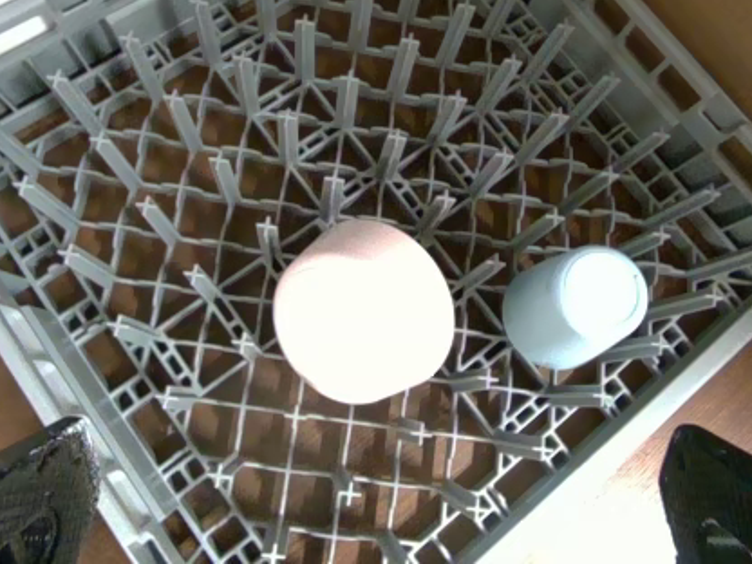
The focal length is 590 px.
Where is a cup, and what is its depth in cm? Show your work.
Pixel: (575, 306)
Endpoints: (550, 258), (601, 354)
Size in pixels = sqrt((601 - 550)^2 + (354 - 258)^2) = 109 px
True size: about 6.5 cm
Depth = focal length * true size / size in pixels = 590 * 6.5 / 109 = 35.2 cm
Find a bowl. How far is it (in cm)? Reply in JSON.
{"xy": [362, 311], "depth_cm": 35.8}
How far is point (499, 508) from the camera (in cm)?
42.2
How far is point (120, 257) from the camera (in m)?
0.44
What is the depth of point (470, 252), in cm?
46.4
